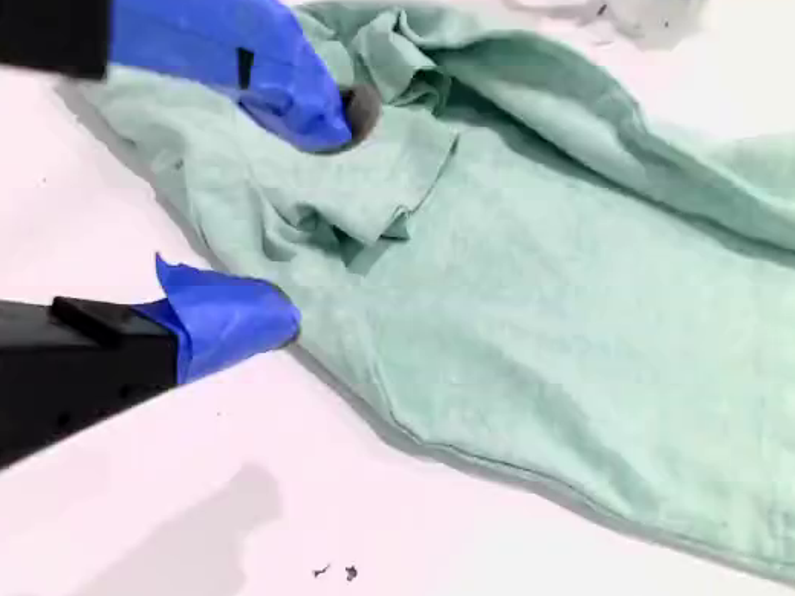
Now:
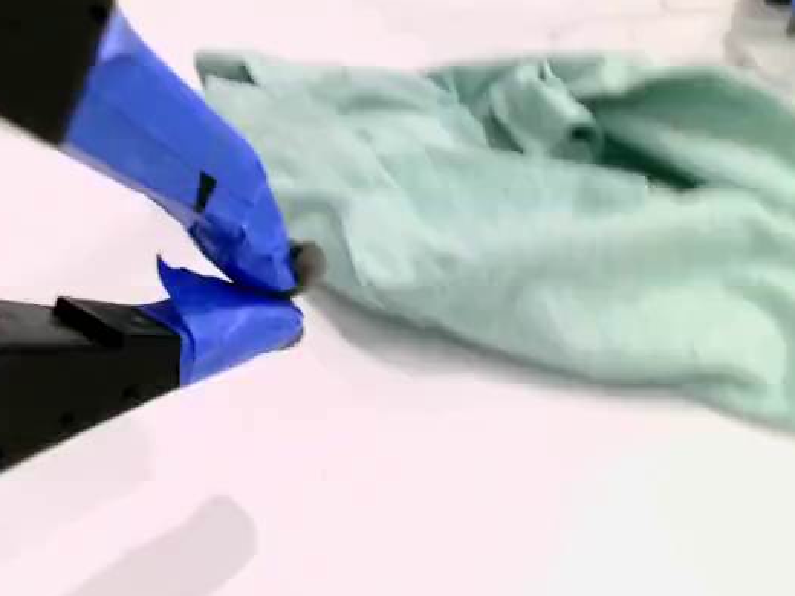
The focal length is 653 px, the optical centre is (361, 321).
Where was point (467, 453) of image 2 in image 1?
[330, 401]
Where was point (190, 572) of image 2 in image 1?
[104, 521]
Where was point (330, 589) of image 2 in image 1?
[220, 522]
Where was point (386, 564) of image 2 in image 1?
[264, 498]
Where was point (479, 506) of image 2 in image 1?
[338, 444]
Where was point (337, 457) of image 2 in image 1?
[223, 415]
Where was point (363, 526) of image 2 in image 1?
[245, 470]
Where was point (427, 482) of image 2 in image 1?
[297, 428]
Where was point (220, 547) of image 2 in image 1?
[128, 499]
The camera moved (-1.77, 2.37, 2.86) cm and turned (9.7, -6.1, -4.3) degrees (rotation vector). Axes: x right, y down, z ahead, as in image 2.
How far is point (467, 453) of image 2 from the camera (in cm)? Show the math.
Match in image 1: (330, 401)
Lens distortion: too large to triangulate
Depth ≈ 16.1 cm
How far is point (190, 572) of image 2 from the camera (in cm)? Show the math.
Match in image 1: (104, 521)
Lens distortion: too large to triangulate
Depth ≈ 13.7 cm
